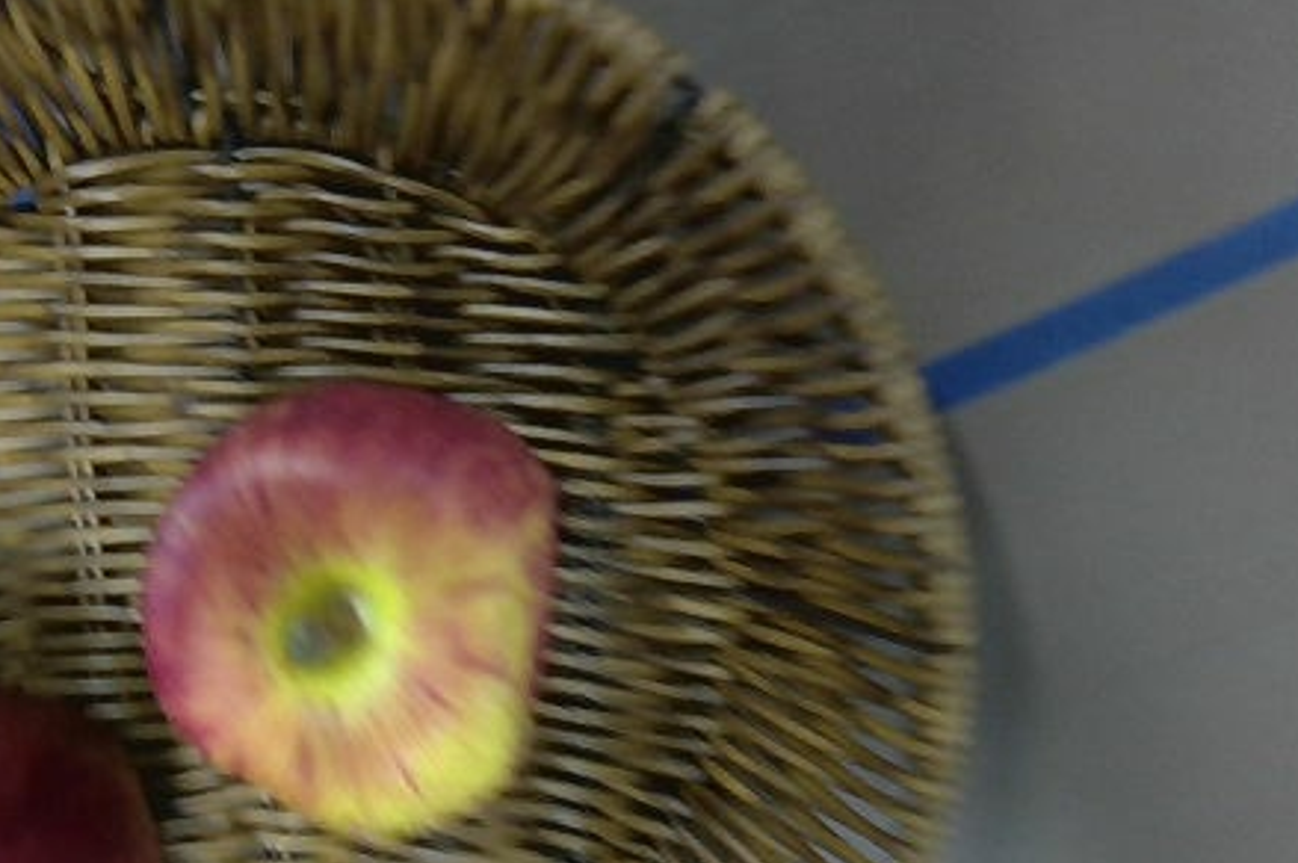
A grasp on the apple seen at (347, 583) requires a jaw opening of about 6.7 cm.
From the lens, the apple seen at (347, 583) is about 21.8 cm away.
